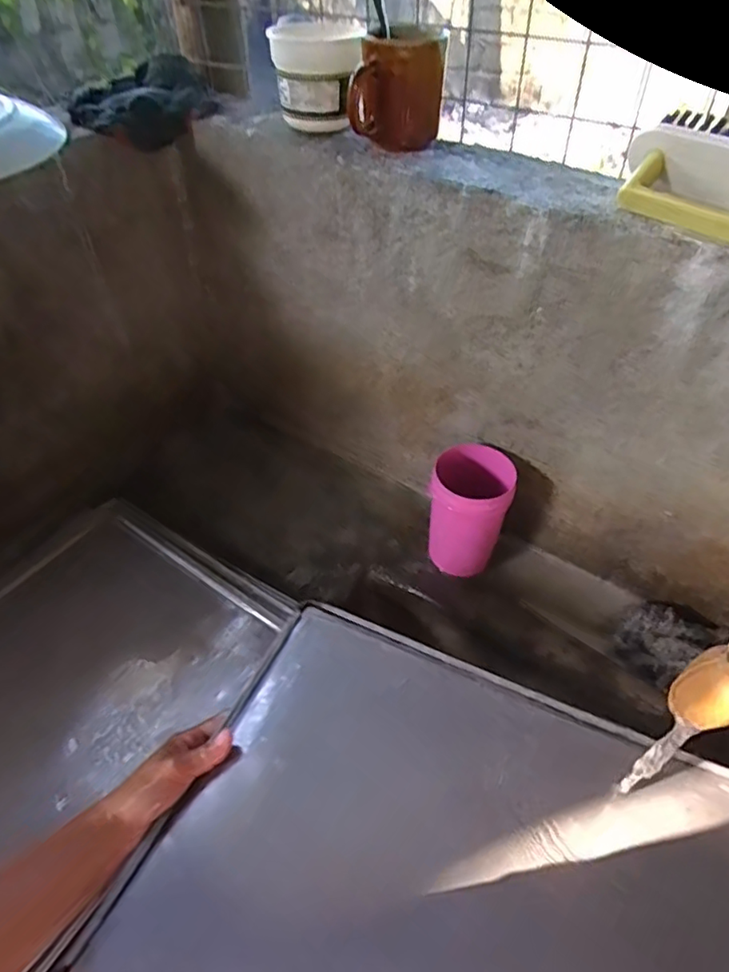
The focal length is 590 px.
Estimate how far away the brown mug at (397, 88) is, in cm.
55.9
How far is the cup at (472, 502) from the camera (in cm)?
67.6
